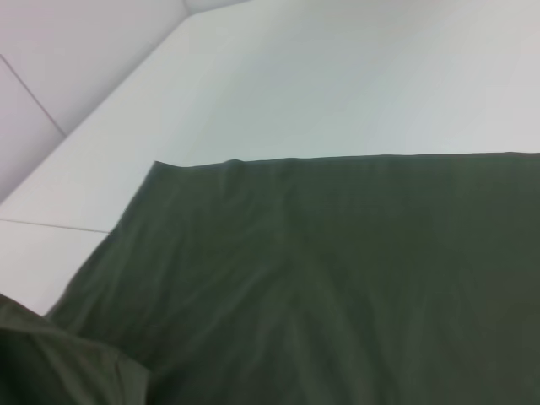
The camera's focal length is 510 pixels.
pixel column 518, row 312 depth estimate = 340 millimetres
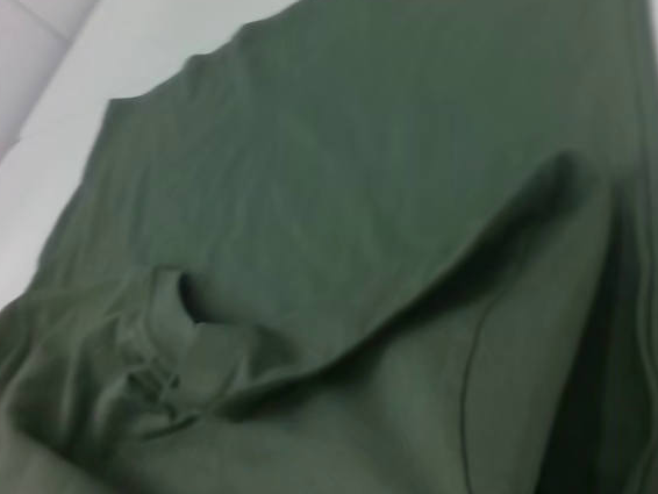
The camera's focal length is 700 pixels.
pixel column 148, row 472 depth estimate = 361 millimetres
